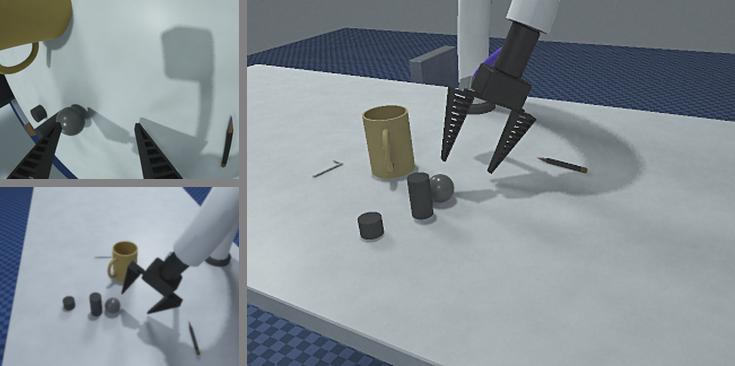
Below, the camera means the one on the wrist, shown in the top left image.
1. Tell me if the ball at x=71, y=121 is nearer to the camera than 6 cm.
No
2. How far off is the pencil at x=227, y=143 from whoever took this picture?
The pencil at x=227, y=143 sits about 10.0 cm away.
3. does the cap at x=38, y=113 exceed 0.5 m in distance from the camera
No
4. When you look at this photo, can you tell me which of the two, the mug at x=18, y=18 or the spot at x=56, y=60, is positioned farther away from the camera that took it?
Farther: the spot at x=56, y=60
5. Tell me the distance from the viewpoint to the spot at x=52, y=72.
Looks like 17.1 cm.
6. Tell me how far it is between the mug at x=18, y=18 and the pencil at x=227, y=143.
approx 25.0 cm
